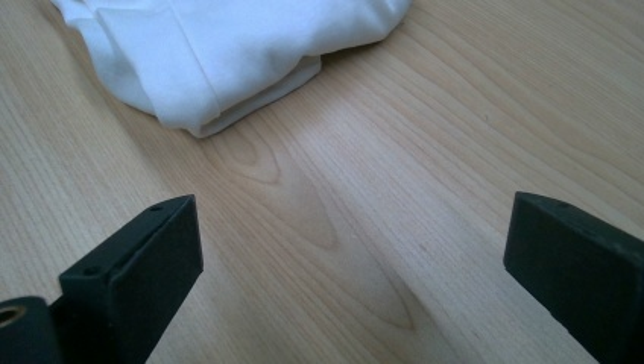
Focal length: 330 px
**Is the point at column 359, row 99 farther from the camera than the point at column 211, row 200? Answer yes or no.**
Yes.

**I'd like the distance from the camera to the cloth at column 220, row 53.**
~0.129m.

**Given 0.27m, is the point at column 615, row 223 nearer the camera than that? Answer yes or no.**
Yes.

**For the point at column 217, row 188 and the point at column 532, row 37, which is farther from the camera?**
The point at column 532, row 37.

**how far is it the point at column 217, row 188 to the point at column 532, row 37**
~0.205m.

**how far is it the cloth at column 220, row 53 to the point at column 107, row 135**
~0.065m.

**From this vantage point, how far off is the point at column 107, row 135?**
~0.144m.

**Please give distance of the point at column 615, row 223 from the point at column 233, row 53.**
~0.180m.

